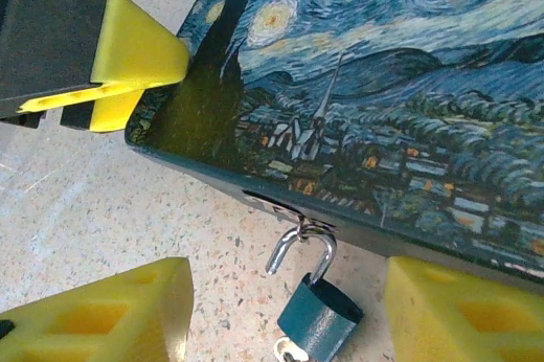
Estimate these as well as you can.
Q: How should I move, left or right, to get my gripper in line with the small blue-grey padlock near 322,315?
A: Right.
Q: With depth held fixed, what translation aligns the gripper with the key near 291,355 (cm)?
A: 0.2 cm right, 8.4 cm down.
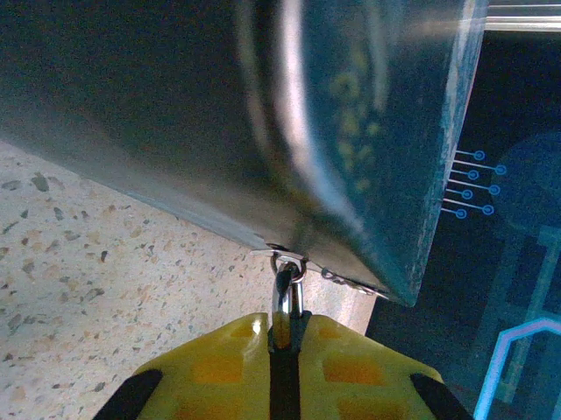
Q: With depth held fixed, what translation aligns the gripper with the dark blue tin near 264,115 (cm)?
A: 0.3 cm left, 6.4 cm up.
